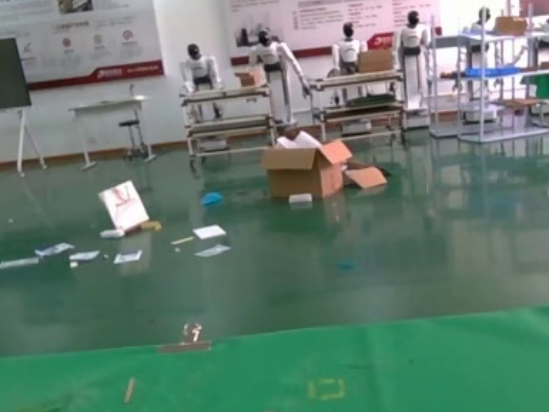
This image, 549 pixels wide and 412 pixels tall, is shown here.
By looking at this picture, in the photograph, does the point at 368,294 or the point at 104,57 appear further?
the point at 104,57

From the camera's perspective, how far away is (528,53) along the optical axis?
21.036 feet

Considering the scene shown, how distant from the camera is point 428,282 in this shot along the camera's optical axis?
2968 millimetres

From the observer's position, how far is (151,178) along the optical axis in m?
6.374

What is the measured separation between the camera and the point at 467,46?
263.08 inches

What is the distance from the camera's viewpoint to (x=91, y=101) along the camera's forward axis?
7.079 m

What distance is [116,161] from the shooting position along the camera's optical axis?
7436 millimetres

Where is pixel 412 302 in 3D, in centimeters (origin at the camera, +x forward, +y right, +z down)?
(276.8, 70.1, 49.2)

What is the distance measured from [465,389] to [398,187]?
4.516m

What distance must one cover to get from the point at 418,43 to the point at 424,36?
0.114 meters

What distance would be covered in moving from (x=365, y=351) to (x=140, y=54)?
665.2 centimetres

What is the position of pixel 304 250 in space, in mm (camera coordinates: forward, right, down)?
(3725, 204, 297)

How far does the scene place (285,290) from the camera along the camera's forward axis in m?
3.129

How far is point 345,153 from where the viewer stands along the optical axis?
467.5cm

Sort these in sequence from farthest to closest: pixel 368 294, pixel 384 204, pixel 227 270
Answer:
pixel 384 204, pixel 227 270, pixel 368 294

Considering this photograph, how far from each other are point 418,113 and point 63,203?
4469mm

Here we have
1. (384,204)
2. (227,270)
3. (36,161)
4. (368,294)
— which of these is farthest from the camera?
(36,161)

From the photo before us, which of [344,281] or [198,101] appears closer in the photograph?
[344,281]

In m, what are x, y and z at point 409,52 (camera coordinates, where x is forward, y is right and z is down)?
(7.083, 1.725, -1.951)

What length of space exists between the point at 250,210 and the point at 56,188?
2.693 m

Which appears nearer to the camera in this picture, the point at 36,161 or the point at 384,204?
the point at 384,204

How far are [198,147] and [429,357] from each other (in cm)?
677.8

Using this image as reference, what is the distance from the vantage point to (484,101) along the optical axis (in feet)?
22.547
